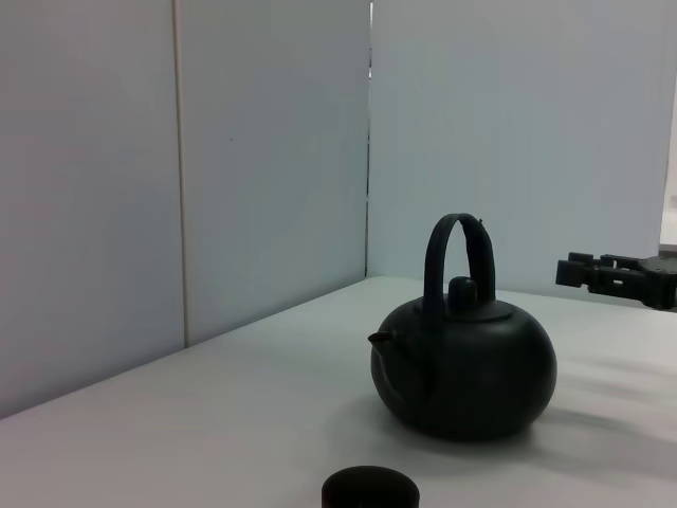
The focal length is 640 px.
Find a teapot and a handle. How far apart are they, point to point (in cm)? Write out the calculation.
Teapot: at (463, 362), depth ~ 42.6 cm
Handle: at (478, 243), depth ~ 49.3 cm
Difference in the image plane ~ 8.3 cm
Depth difference = 49.3 - 42.6 = 6.7 cm
Total distance = sqrt(difference in the image plane**2 + depth difference**2) = sqrt(8.3**2 + 6.7**2) = 10.7 cm
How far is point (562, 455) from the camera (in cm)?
43.6
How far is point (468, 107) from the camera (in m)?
0.88
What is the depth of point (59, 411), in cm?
50.9
